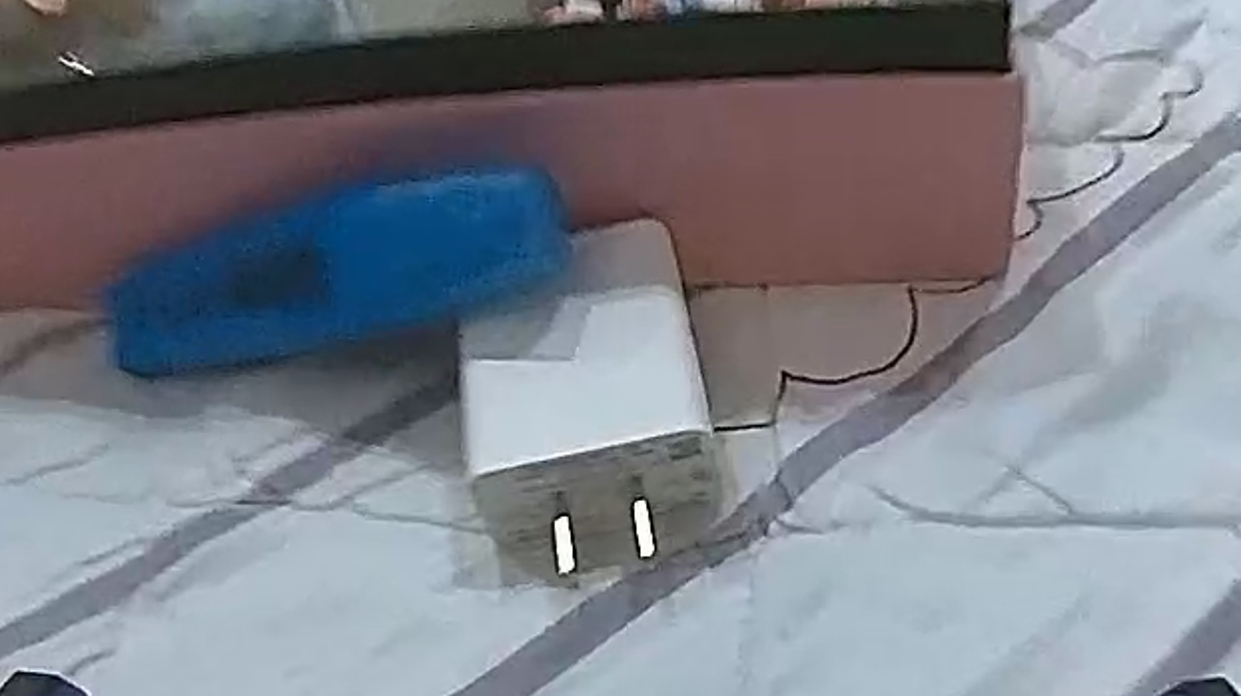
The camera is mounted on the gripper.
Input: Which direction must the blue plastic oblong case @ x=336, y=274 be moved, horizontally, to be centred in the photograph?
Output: Right.
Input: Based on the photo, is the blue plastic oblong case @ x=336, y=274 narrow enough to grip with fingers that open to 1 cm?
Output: Nope.
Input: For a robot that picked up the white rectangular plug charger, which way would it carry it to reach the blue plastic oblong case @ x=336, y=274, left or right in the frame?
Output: Left.
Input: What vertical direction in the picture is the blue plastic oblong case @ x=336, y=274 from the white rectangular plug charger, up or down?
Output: Up.
